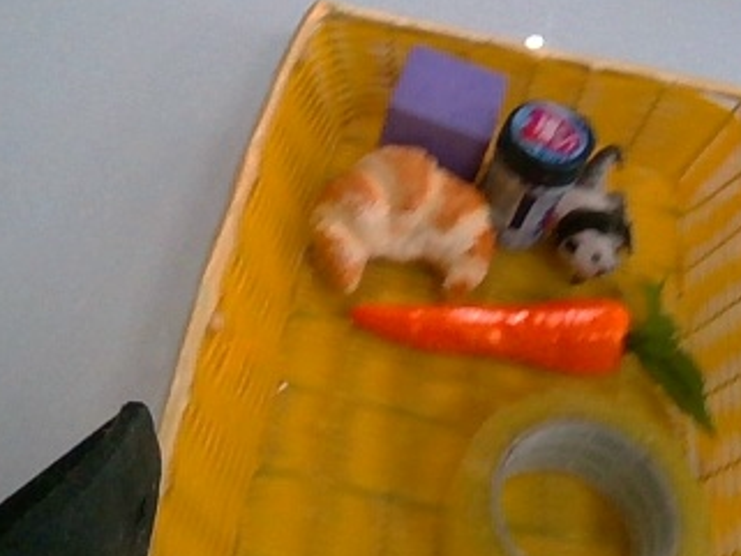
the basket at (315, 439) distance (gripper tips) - 340 mm.
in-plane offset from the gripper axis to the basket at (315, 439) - 64 mm left, 222 mm down.
